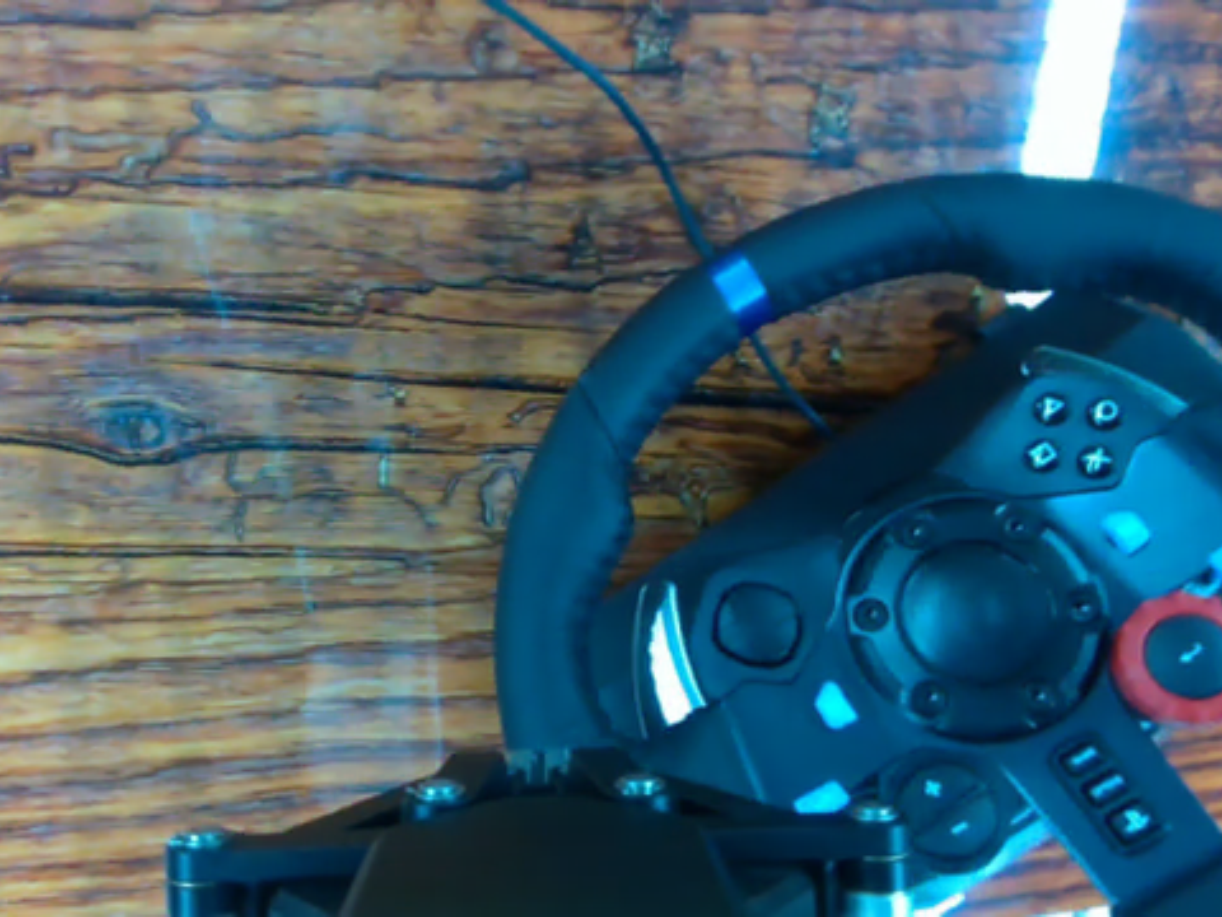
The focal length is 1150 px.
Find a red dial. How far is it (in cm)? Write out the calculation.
Location: (1185, 663)
Opposite edges: (1186, 594), (1186, 722)
Apparent size = 722 - 594 = 128 px
True size ≈ 3.4 cm
Distance = focal length · true size / apparent size = 1150 · 3.4 / 128 = 30.5 cm
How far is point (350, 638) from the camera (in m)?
0.472
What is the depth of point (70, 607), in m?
0.444
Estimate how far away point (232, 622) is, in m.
0.459
